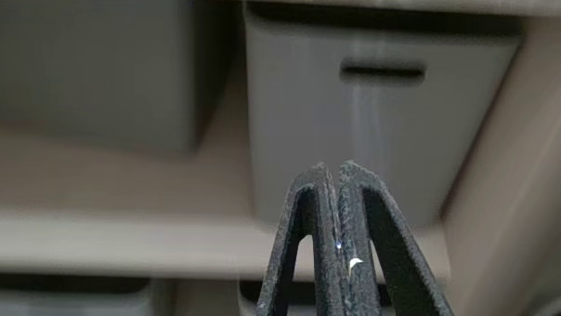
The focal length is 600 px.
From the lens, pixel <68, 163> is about 81.8 cm away.
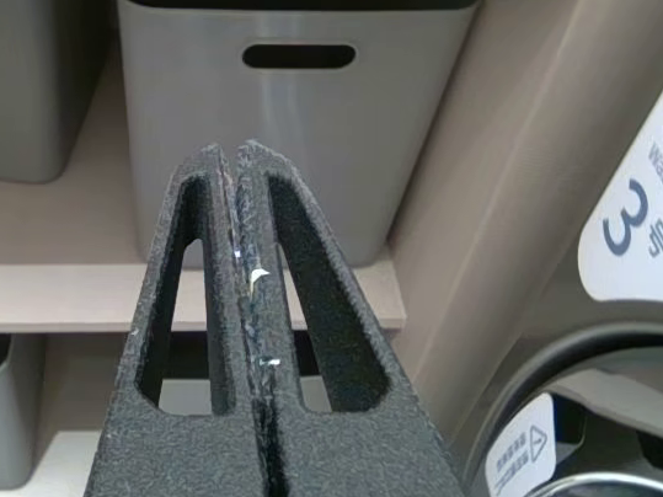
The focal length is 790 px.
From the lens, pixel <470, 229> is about 62.2 cm away.
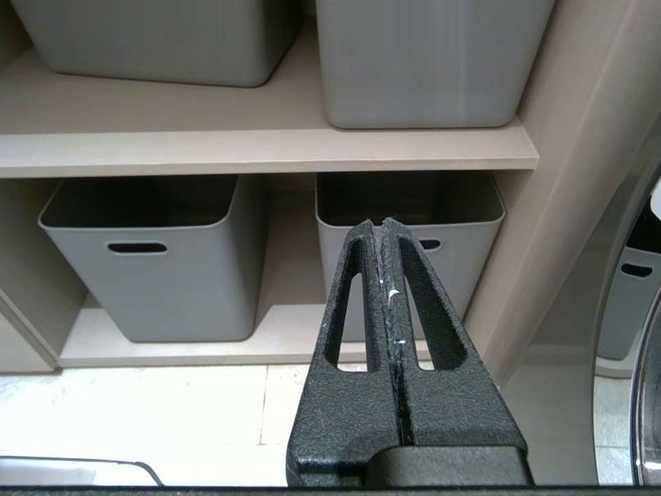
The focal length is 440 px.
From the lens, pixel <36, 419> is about 75.4 cm away.
